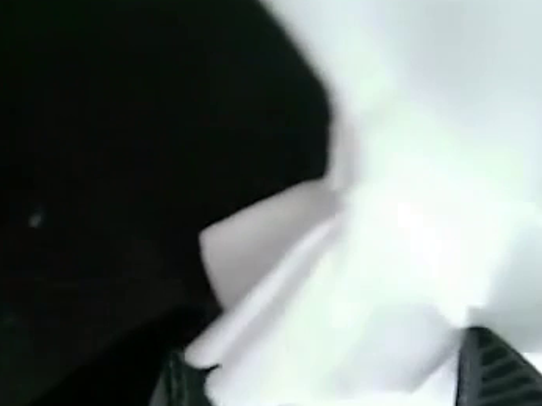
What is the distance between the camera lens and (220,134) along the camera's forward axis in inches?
4.10

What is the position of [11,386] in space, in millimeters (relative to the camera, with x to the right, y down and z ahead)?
(-56, 39, 149)

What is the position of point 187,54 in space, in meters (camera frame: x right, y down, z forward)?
(-0.011, -0.020, 0.096)

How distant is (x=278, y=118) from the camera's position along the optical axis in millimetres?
102

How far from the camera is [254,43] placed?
95mm

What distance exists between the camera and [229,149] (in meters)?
0.106

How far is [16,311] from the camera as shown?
0.133 m

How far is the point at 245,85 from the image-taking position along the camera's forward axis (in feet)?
0.324

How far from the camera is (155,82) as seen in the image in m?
0.099

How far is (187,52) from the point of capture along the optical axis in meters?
0.096

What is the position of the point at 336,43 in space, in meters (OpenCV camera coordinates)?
(0.009, -0.022, 0.101)

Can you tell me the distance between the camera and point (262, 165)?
0.108m
